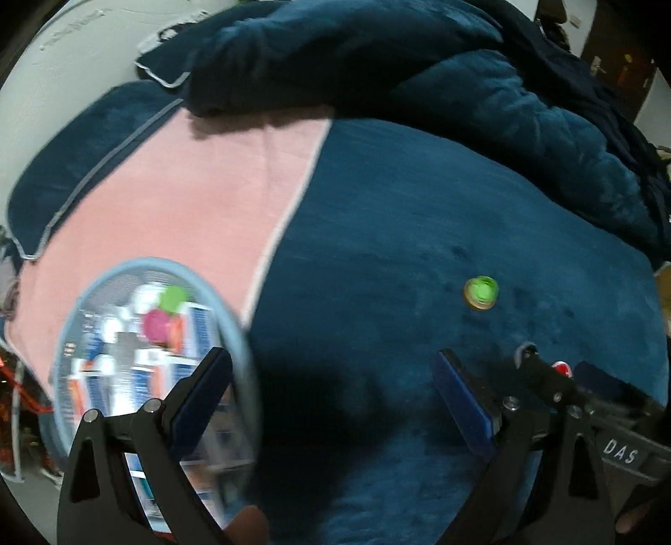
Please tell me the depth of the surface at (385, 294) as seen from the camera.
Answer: 286 mm.
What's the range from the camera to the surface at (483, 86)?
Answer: 332 mm.
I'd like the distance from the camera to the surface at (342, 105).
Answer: 464 mm.
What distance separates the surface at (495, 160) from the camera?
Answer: 419 mm.
